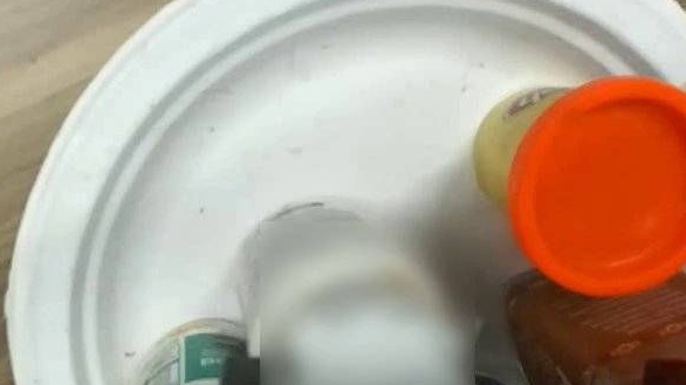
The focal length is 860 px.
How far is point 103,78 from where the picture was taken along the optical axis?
216 millimetres

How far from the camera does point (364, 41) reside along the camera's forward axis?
23.6 centimetres

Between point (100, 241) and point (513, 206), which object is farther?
point (100, 241)

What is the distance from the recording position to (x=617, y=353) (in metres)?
0.192

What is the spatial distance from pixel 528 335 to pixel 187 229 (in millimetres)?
99

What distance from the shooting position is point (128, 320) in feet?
0.791

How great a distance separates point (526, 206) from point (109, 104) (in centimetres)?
10.5

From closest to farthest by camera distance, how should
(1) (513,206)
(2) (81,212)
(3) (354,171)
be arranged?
(1) (513,206) → (2) (81,212) → (3) (354,171)

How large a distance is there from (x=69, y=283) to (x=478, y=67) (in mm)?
126

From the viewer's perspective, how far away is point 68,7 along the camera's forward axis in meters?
0.231

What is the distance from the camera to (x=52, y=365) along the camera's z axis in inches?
8.87

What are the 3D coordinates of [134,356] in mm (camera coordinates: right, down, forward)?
(-61, 48, 244)

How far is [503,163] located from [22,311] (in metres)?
0.131

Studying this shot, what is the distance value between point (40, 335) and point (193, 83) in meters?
0.078

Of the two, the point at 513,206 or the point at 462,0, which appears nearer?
the point at 513,206

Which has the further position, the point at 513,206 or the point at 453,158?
the point at 453,158

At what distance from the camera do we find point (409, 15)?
0.233m

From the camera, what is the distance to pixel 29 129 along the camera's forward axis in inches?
9.21

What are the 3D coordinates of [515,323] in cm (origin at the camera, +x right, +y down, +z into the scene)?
(4.9, 3.8, 24.5)

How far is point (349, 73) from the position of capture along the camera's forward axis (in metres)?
0.239

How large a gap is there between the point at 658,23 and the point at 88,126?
0.149 m

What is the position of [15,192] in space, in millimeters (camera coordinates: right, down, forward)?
(-91, 0, 236)

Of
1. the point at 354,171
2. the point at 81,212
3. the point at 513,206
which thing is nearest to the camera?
the point at 513,206
